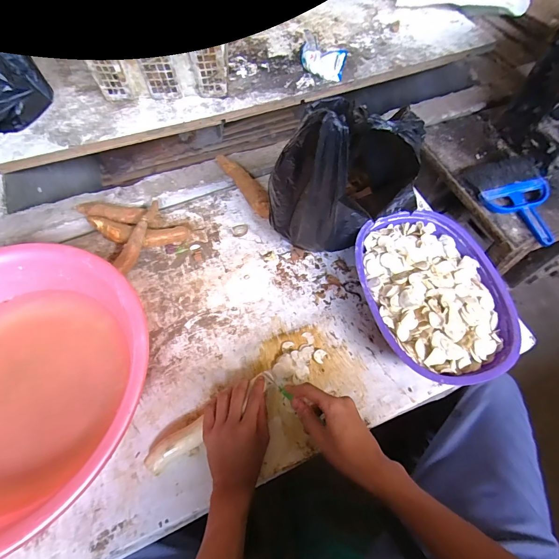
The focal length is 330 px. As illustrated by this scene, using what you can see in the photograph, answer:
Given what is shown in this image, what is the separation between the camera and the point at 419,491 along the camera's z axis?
36.3cm

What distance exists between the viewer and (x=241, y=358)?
549 mm

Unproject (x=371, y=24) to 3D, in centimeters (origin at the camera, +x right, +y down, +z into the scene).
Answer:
(27.9, -77.5, 101.0)

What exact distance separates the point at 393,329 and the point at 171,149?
4.603 feet

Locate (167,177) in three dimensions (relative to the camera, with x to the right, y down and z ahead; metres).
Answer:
(-0.254, -0.230, 0.752)

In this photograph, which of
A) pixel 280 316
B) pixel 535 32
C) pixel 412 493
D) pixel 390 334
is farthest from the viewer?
pixel 535 32

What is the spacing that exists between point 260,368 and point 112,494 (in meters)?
0.27

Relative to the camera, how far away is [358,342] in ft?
1.84

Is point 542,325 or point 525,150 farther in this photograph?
point 542,325

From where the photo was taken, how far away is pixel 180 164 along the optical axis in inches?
61.71

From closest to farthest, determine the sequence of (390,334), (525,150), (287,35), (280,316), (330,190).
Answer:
(330,190) → (390,334) → (280,316) → (525,150) → (287,35)

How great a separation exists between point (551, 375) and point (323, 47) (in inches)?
52.57

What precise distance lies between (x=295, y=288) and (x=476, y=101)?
0.73 m

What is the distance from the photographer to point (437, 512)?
0.35 meters

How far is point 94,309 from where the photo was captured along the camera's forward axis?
549mm

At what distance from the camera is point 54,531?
0.44m

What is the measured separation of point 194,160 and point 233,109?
2.692 ft

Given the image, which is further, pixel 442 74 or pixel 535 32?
pixel 535 32

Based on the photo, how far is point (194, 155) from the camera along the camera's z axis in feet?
5.17

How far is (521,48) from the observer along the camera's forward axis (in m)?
1.26

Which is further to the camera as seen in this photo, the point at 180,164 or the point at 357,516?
the point at 180,164

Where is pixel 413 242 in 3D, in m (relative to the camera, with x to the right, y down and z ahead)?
(0.239, -0.065, 0.590)

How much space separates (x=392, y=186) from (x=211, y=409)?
0.43m
